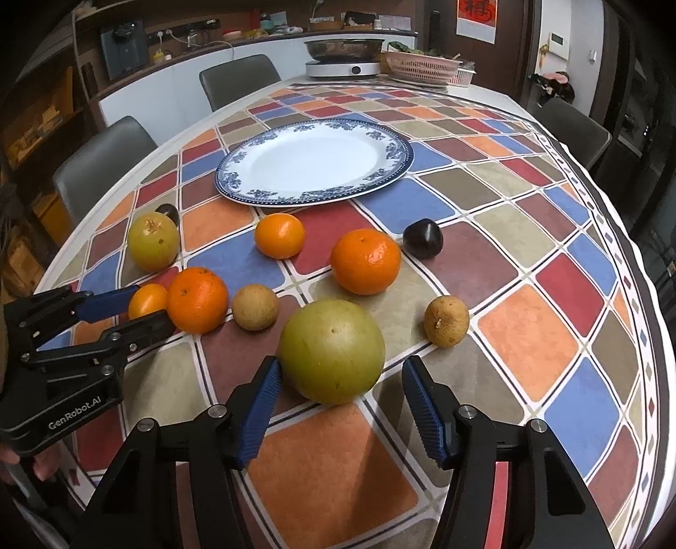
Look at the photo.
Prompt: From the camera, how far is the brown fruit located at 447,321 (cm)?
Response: From the viewpoint of this photo, the brown fruit located at 447,321 is 12.4 cm away.

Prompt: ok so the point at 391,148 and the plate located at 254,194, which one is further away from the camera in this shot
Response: When the point at 391,148 and the plate located at 254,194 are compared by camera distance, the farther is the point at 391,148.

